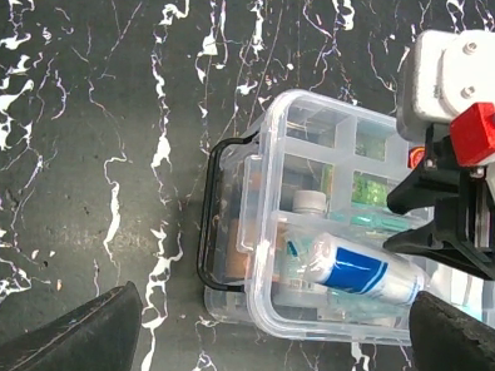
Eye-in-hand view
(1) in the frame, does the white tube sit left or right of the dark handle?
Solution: right
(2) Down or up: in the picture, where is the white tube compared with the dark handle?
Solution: down
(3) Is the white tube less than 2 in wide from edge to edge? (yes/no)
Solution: yes
